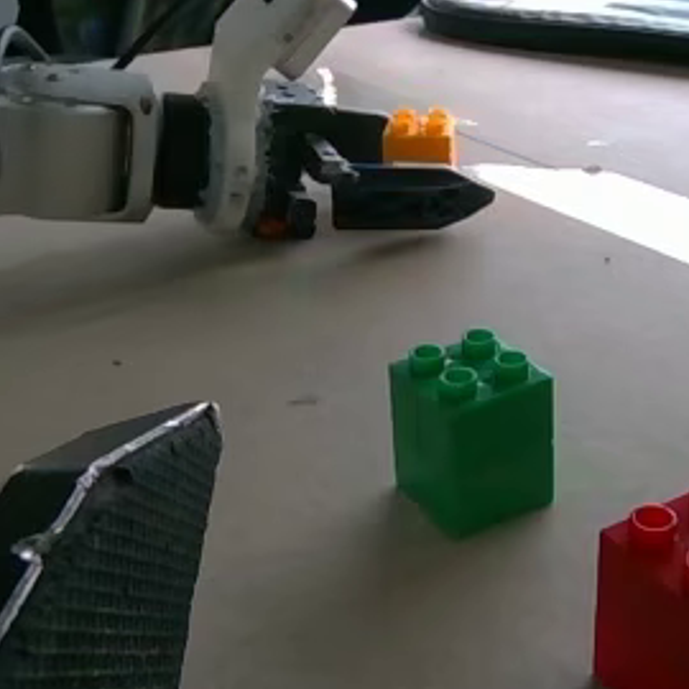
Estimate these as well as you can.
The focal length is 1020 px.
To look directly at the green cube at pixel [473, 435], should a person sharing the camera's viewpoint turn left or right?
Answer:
Right
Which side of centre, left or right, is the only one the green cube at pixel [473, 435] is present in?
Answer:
Right
